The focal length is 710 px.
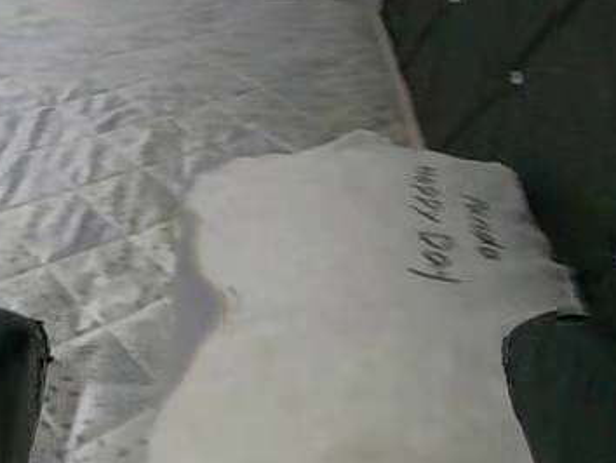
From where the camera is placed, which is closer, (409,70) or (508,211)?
(508,211)

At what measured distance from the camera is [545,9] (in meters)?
0.709

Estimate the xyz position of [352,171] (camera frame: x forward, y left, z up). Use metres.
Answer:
(0.606, -0.035, 0.049)

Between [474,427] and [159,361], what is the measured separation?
32.5cm

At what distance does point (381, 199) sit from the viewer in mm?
560

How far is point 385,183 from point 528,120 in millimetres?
201

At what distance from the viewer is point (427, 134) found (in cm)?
99.0

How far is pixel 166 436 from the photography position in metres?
0.431

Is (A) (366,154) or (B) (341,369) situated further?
(A) (366,154)

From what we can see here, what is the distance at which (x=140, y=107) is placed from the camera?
3.169 ft

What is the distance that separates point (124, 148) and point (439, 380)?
23.15 inches

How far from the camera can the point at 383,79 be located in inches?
45.59

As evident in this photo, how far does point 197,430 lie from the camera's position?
417mm

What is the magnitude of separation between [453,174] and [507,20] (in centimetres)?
25.7

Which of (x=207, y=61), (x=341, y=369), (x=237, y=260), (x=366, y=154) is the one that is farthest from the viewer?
(x=207, y=61)

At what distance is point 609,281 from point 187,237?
329 mm

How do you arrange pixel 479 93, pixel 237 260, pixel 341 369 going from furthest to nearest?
pixel 479 93, pixel 237 260, pixel 341 369

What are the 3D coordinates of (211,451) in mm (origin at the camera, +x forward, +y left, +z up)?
(402, 56, -128)

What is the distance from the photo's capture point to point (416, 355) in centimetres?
42.1

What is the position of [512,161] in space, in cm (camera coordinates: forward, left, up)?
(72.8, -19.5, 6.6)

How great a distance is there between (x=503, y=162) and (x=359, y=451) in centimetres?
44.5

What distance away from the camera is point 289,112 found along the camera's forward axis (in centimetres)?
102.3

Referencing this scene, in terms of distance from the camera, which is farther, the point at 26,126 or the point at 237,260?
the point at 26,126
